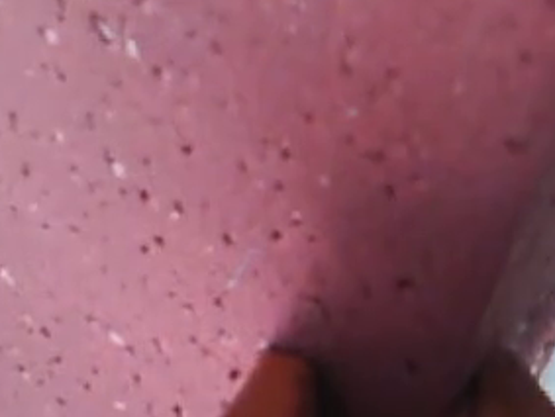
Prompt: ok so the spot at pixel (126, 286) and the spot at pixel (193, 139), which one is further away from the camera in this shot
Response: the spot at pixel (126, 286)

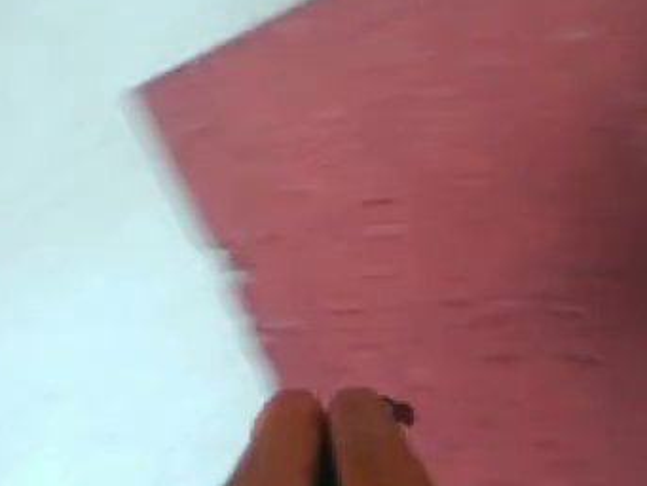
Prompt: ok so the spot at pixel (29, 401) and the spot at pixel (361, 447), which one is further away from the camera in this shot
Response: the spot at pixel (29, 401)

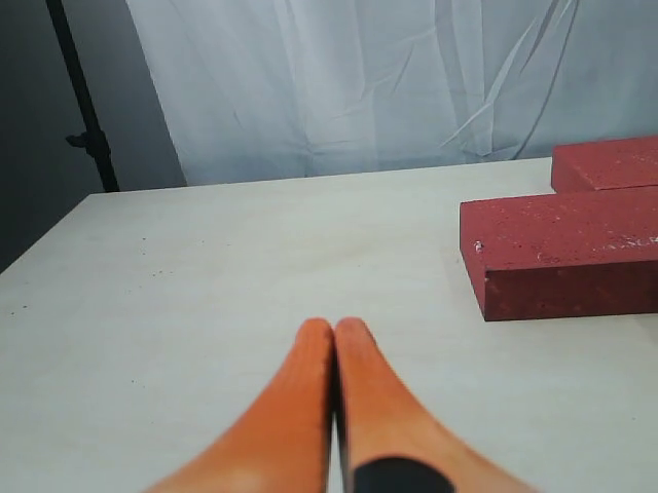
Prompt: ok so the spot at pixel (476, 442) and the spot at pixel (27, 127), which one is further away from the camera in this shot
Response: the spot at pixel (27, 127)

